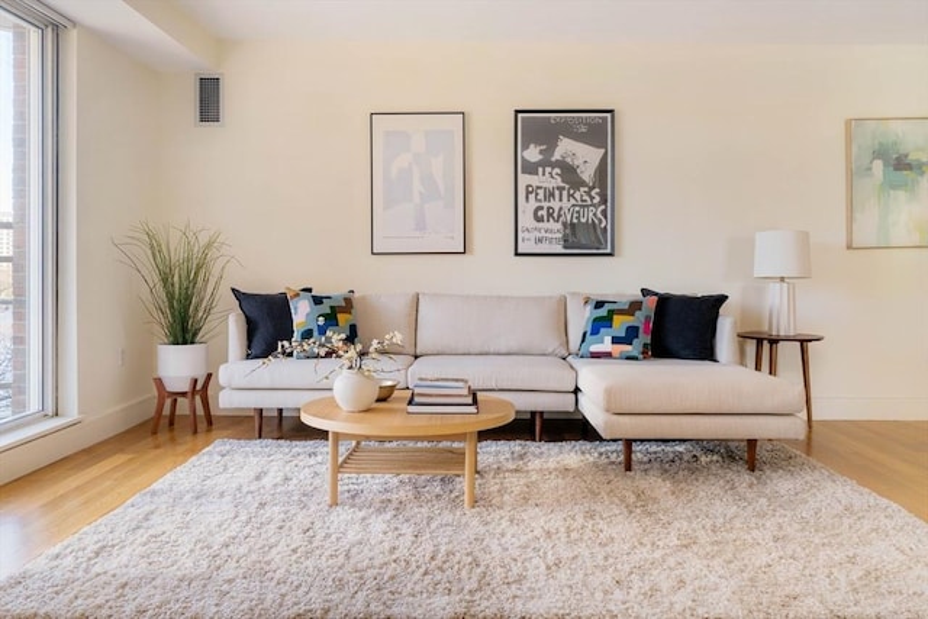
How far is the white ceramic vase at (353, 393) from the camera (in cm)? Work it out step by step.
Edge pixels: (332, 390), (379, 390)
Real size ≈ 19.4 cm
Apparent size = 379 - 332 = 47 px
Focal length ≈ 580 px
Depth = focal length × real size / apparent size = 580 × 19.4 / 47 = 239.4 cm
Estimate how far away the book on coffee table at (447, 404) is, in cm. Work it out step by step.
Edge pixels: (407, 403), (477, 403)
Real size ≈ 29.2 cm
Apparent size = 477 - 407 = 70 px
Depth = focal length × real size / apparent size = 580 × 29.2 / 70 = 241.9 cm
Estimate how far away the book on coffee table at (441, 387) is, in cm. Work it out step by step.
Edge pixels: (411, 387), (471, 388)
Real size ≈ 25.6 cm
Apparent size = √((471 - 411)² + (388 - 387)²) = 60 px
Depth = focal length × real size / apparent size = 580 × 25.6 / 60 = 247.5 cm
